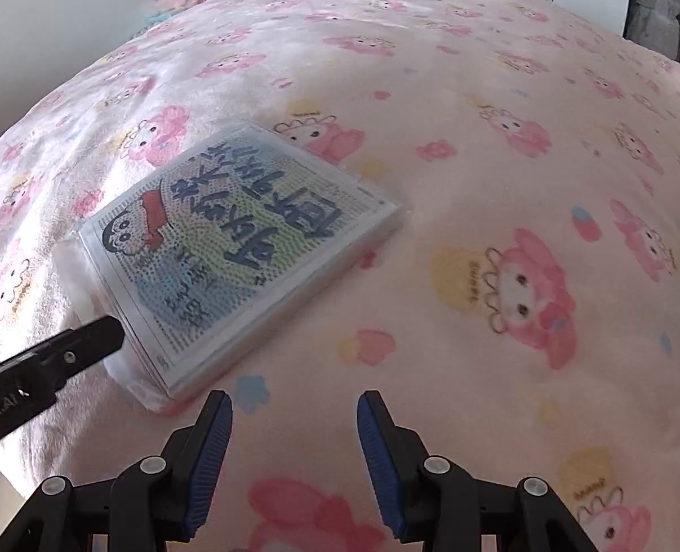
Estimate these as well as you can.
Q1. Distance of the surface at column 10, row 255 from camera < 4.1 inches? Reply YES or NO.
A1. NO.

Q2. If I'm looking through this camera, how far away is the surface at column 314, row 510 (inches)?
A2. Roughly 4.9 inches.

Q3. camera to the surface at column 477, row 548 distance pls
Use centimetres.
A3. Roughly 4.7 centimetres.

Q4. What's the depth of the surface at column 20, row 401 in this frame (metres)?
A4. Roughly 0.066 metres.

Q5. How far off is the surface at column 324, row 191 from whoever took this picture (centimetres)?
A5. Roughly 21.7 centimetres.

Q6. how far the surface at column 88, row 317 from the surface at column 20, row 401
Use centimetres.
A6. Roughly 12.5 centimetres.

